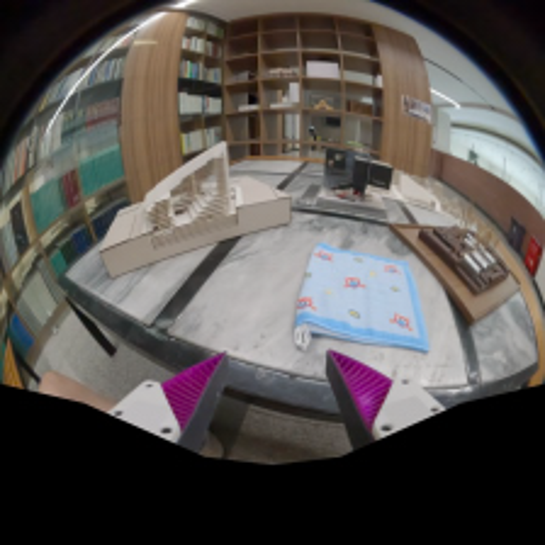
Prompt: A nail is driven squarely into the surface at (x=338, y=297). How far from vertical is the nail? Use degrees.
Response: 5°

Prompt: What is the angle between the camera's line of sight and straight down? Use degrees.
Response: 52°

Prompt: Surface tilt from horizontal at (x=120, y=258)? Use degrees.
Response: 85°

